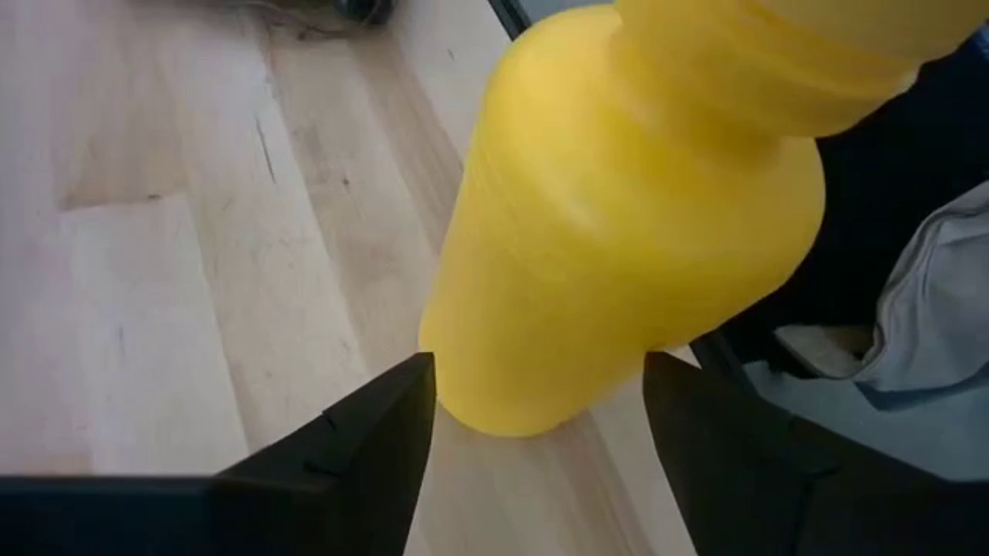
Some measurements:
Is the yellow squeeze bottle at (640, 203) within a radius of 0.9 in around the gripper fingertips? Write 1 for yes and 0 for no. 0
